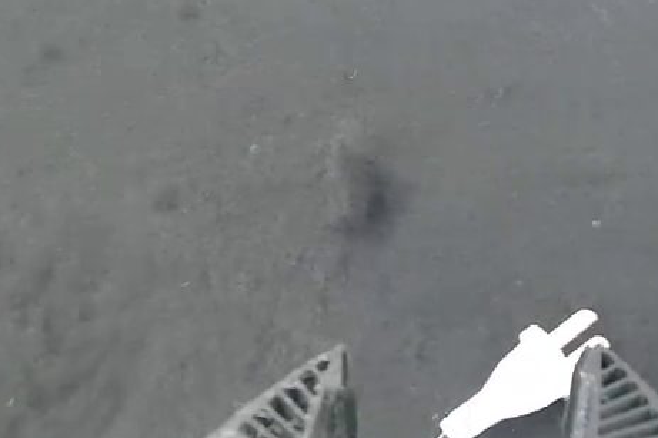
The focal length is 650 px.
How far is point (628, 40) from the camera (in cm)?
24.1
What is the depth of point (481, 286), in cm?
20.8
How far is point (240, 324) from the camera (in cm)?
20.8
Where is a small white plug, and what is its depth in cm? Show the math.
Location: (530, 378)
Edge pixels: (482, 432), (591, 312)
Apparent span = √((591 - 482)² + (432 - 312)²) = 162 px
Physical span ≈ 5.0 cm
Distance = focal length × physical span / apparent span = 650 × 5.0 / 162 = 20.1 cm
